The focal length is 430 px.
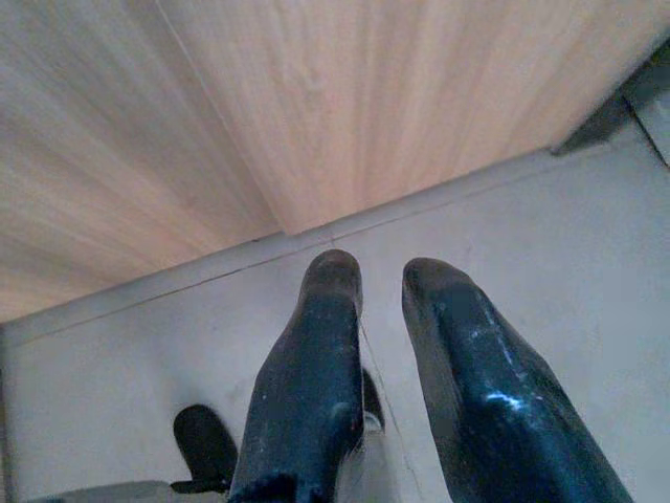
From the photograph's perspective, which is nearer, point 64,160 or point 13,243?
point 64,160

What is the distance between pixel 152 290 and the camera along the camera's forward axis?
68.7cm

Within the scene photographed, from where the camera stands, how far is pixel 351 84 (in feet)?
1.177

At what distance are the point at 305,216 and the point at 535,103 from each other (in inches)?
13.11

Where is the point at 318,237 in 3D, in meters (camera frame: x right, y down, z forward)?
(-0.030, -0.018, 0.698)

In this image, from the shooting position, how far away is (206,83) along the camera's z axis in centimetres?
30.4

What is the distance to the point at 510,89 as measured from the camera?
0.464 m

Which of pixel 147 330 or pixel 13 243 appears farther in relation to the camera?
pixel 147 330

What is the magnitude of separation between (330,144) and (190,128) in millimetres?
148

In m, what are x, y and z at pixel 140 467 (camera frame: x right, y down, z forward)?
(-0.294, 0.329, 0.628)

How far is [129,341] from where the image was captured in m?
0.671

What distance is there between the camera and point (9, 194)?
1.178ft

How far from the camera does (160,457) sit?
631 millimetres

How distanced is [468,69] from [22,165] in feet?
1.286

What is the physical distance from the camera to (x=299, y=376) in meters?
0.060

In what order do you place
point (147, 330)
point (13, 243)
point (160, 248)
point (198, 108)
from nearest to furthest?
point (198, 108) < point (13, 243) < point (160, 248) < point (147, 330)

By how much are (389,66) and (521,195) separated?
0.453 meters

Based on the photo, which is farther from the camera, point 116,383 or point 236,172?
point 116,383

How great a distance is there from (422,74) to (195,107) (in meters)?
0.201

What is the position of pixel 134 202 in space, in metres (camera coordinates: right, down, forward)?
(-0.212, -0.047, 0.439)

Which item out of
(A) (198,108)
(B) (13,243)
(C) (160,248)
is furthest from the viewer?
(C) (160,248)

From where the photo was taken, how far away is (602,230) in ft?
2.312

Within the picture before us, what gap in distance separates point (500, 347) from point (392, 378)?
612mm
